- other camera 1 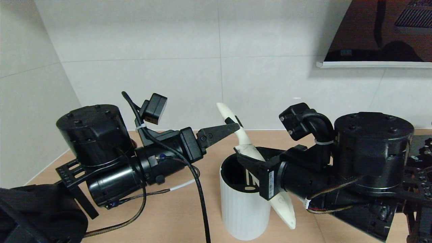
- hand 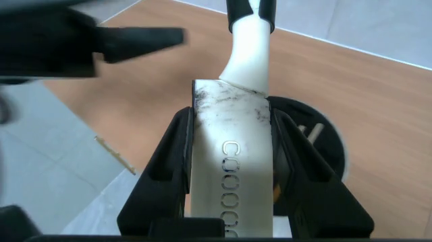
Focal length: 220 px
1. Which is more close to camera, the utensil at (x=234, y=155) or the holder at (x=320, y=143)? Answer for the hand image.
The utensil
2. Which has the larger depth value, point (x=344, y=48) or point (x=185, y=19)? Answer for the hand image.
Point (x=185, y=19)
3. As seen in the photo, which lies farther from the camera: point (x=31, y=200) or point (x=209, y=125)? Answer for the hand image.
Point (x=31, y=200)
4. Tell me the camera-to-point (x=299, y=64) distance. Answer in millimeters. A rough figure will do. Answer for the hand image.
Roughly 598mm
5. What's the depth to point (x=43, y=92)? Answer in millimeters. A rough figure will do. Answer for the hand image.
Roughly 834mm
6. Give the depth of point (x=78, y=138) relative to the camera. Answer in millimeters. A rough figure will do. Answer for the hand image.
Roughly 1026mm
